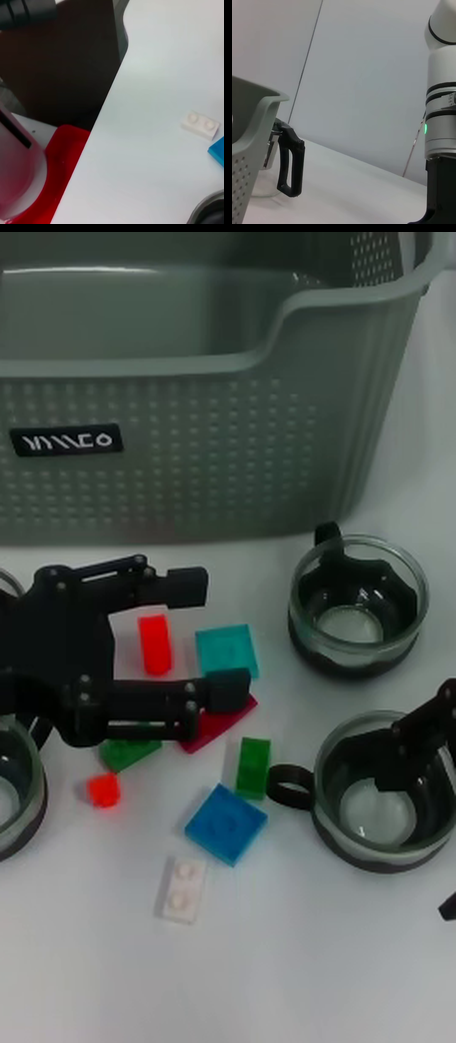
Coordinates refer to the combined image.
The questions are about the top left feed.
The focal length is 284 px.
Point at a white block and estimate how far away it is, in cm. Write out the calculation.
Location: (200, 125)
Opposite edges: (184, 117), (216, 132)
Size in the image = sqrt((216 - 184)^2 + (132 - 117)^2) = 35 px
Actual size: about 3.2 cm
Depth = focal length * actual size / size in the image = 284 * 3.2 / 35 = 26.0 cm
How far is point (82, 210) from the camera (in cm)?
24.9
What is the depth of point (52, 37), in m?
0.82
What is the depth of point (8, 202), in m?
0.66
